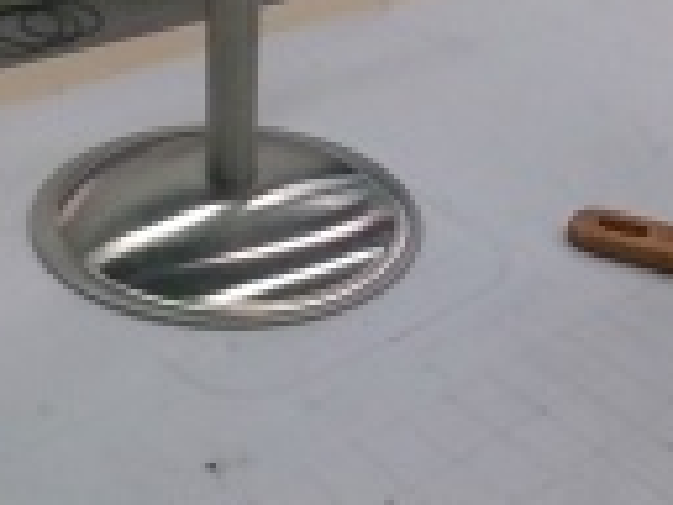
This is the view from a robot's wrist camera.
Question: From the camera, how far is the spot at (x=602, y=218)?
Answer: 0.456 meters.

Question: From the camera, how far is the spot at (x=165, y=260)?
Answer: 0.415 meters.

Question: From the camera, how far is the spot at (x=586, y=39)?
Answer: 0.635 meters.

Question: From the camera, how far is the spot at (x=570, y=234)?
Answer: 0.451 meters.

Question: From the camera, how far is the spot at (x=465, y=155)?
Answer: 0.510 meters.

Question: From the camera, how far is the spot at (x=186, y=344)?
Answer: 0.381 meters.

